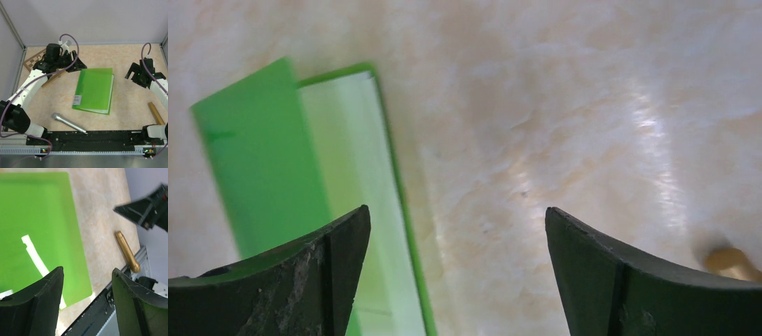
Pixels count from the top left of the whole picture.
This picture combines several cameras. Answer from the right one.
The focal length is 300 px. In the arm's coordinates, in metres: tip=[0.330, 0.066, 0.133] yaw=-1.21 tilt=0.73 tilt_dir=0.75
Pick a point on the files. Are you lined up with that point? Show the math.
Files: at (357, 175)
Going straight down, the gripper lands at: (504, 167)
Error right in the picture ≈ -0.150 m
Error up in the picture ≈ -0.019 m
Picture right, in the arm's axes = (cos(yaw), sin(yaw)) = (cos(-1.21), sin(-1.21)) = (0.353, -0.936)
Picture up, in the arm's axes = (-sin(yaw), cos(yaw)) = (0.936, 0.353)
Move = error right · picture right + error up · picture up = -0.150 · (0.353, -0.936) + (-0.019) · (0.936, 0.353) = (-0.071, 0.134) m
Goal = tip + move = (0.330, 0.066) + (-0.071, 0.134) = (0.259, 0.200) m
Distance to move = √((-0.071)² + 0.134²) = 0.152 m
Lined up (within 0.02 m)? 0.152 ≥ 0.02, so no
